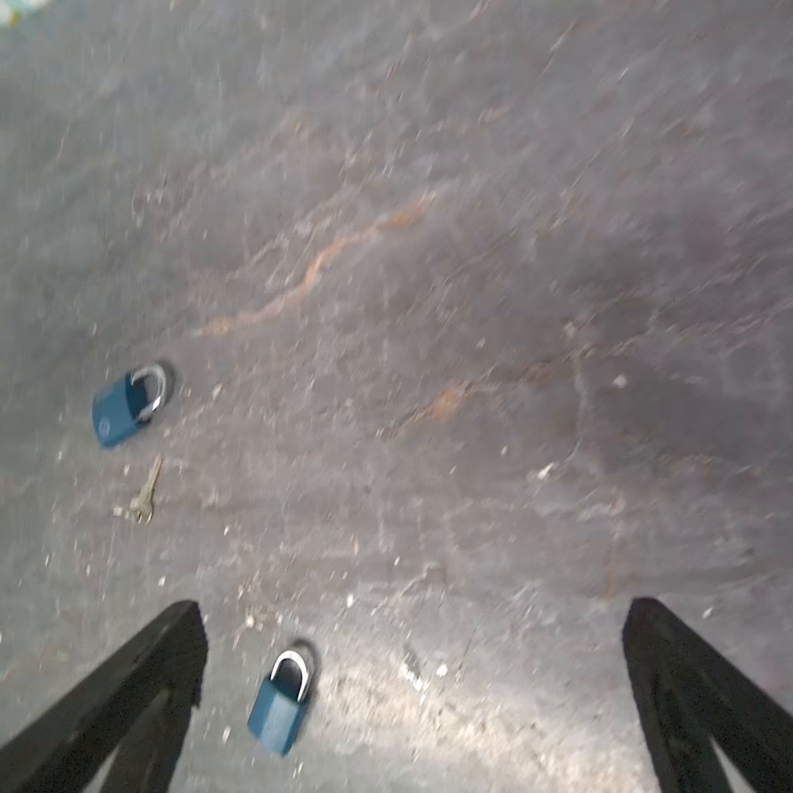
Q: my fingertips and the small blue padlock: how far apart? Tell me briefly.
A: The Euclidean distance from the gripper fingertips to the small blue padlock is 0.169 m.
